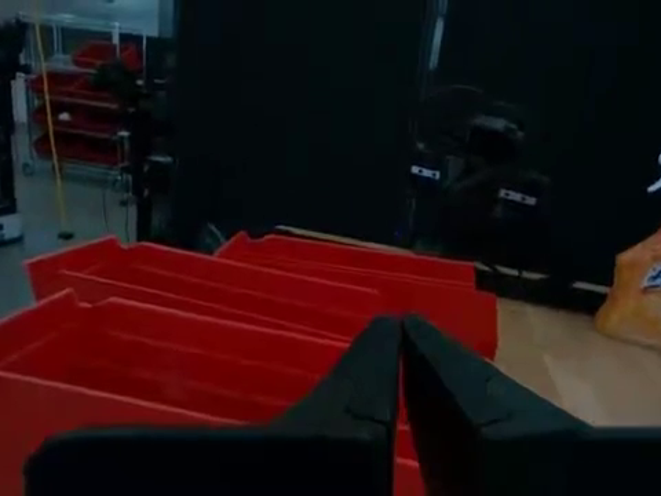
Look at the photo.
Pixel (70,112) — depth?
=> Around 176 inches
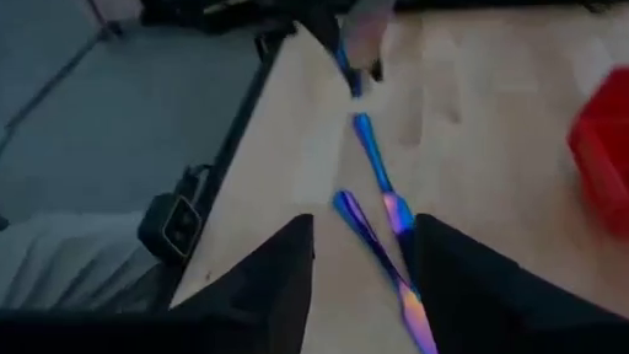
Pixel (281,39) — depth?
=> Around 23 inches
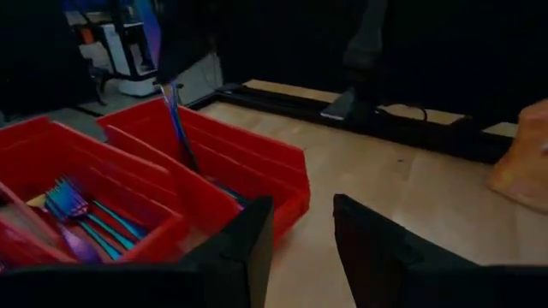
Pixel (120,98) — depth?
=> Around 133 inches
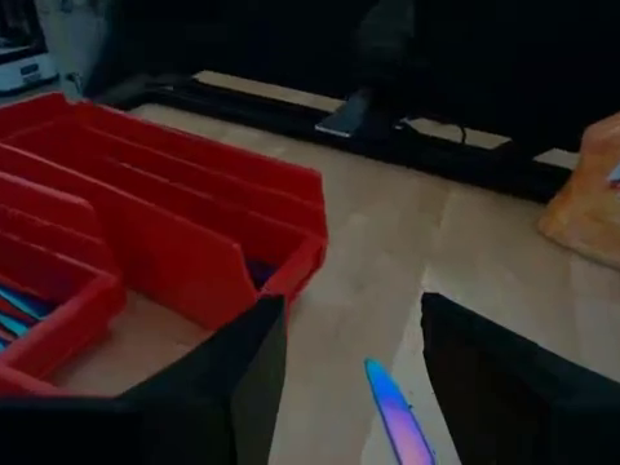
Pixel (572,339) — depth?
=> Around 13 inches
